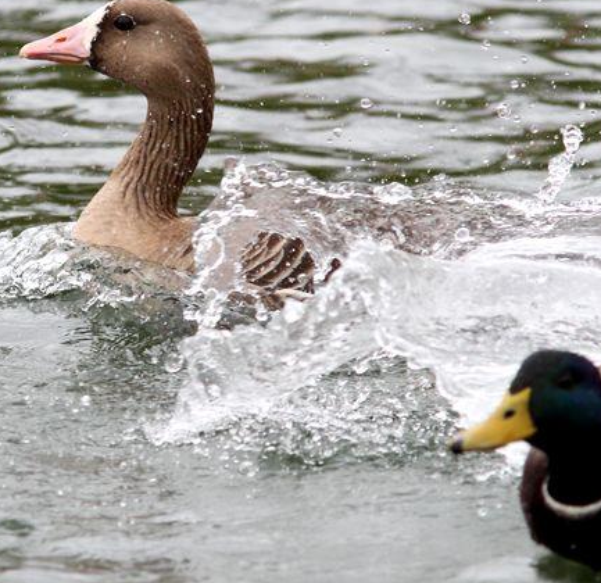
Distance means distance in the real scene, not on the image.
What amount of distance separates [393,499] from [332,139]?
960 cm

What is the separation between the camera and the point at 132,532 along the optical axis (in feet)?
42.2

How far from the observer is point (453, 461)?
14127 millimetres

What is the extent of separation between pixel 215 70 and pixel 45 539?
1222cm

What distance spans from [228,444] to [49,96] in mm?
10162

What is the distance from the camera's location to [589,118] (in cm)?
2344

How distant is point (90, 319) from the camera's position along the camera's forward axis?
17.8 m

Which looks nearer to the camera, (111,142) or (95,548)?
(95,548)

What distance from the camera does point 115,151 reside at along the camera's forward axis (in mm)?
22950

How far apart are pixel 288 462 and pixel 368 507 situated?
2.97ft

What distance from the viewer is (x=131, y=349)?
17.0 metres

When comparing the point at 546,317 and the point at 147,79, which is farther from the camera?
the point at 147,79

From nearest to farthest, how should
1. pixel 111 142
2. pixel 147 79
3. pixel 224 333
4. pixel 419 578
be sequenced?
pixel 419 578, pixel 224 333, pixel 147 79, pixel 111 142

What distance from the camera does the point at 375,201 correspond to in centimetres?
1847

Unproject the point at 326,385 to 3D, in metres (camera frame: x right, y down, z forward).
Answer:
(0.11, 0.38, 15.66)

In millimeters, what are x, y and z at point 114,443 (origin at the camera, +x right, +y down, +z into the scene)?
(-702, 573, 14490)

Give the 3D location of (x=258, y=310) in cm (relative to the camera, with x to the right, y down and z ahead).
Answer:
(-19, 8, 1736)

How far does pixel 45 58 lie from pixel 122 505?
656cm

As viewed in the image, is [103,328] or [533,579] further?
[103,328]

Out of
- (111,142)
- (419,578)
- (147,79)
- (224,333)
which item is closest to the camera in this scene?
(419,578)

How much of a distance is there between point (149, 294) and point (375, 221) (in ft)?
3.70

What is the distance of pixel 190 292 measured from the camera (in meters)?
17.8

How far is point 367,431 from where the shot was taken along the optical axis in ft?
48.1
